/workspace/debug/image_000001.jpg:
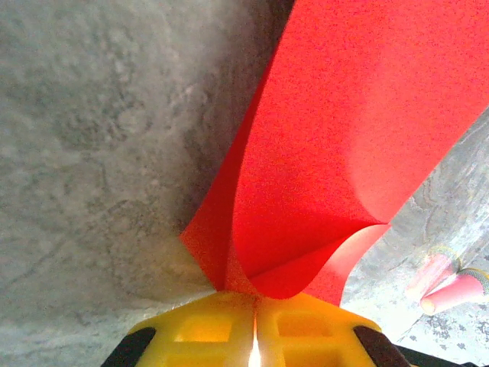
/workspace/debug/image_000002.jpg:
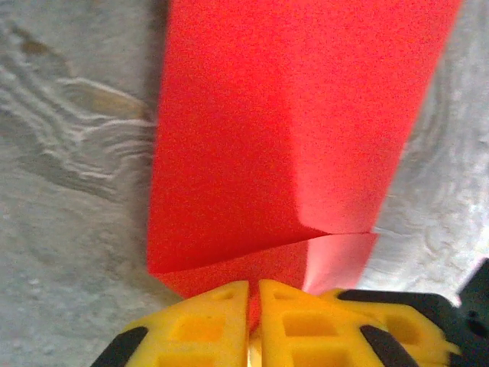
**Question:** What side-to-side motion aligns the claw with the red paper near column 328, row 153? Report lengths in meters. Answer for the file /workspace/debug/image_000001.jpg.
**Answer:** Right: 0.017m.

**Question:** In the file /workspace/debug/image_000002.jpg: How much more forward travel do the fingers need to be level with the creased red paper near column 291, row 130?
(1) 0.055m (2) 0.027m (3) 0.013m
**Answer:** 3

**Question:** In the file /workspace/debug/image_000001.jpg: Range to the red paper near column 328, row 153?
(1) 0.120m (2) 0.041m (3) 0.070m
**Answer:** 3

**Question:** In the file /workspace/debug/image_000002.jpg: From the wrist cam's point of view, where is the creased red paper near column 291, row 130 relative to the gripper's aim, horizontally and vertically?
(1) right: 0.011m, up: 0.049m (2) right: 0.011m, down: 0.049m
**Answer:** 1

